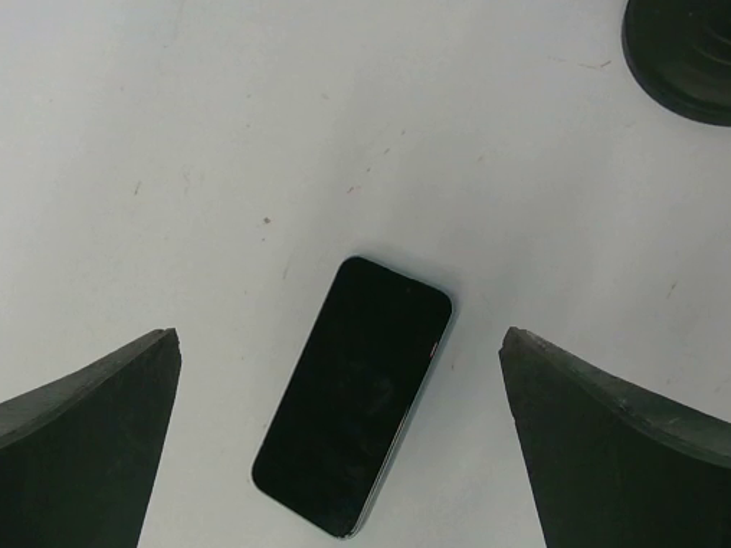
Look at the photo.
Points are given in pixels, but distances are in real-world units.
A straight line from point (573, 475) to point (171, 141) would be 35.0 cm long.
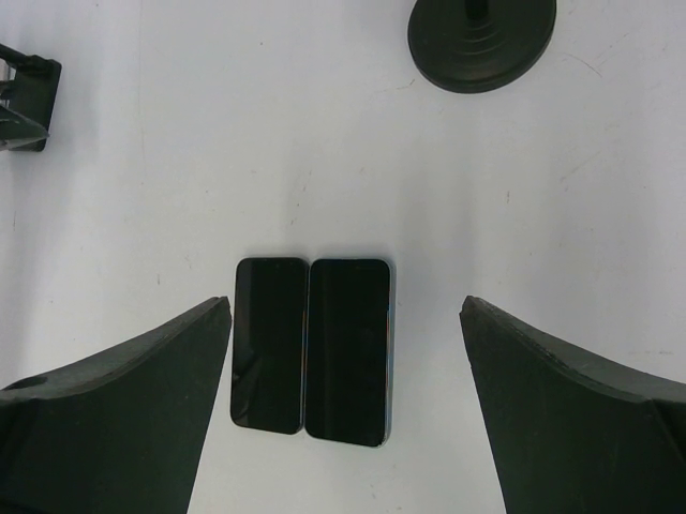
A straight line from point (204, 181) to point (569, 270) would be 33.2 cm long.
